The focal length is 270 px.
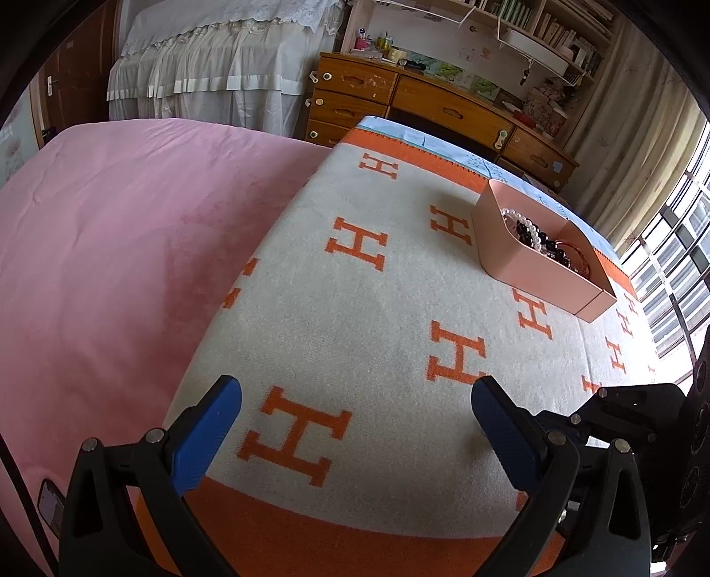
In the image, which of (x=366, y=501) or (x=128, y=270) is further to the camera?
(x=128, y=270)

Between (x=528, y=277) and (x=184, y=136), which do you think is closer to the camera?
(x=528, y=277)

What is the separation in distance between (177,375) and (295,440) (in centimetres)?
19.2

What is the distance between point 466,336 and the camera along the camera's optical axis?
0.184m

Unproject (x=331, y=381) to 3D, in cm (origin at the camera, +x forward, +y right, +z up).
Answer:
(14.8, -1.2, -4.5)

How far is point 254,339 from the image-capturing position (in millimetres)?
152

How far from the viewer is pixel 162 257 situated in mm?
312

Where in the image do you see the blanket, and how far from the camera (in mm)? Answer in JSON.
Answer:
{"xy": [377, 311], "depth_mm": 181}

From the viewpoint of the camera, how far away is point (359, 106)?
0.931 m

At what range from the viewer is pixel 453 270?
0.727 feet

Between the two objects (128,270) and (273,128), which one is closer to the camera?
(128,270)

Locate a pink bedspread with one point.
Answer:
[111,244]

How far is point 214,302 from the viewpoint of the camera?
0.298 meters

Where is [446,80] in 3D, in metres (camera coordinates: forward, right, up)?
(1.015, 0.484, 1.151)

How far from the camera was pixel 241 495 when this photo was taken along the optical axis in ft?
0.335

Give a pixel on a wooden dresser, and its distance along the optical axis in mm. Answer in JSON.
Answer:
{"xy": [435, 111], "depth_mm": 857}

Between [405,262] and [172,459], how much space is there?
19.8 cm

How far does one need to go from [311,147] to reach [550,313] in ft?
1.869

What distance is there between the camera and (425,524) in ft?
0.355

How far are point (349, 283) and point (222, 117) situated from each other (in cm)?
131.6
